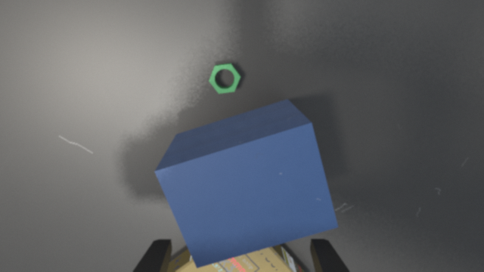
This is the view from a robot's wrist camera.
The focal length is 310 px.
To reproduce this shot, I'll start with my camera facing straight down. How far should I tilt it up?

17 degrees.

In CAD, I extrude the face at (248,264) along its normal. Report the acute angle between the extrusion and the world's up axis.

0 degrees.

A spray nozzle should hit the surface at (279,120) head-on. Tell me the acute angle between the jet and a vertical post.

90 degrees.

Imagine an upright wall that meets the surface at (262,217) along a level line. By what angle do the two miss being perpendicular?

0 degrees.

